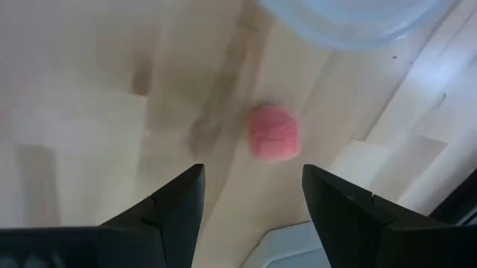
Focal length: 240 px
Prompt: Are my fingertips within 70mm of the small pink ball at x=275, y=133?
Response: Yes.

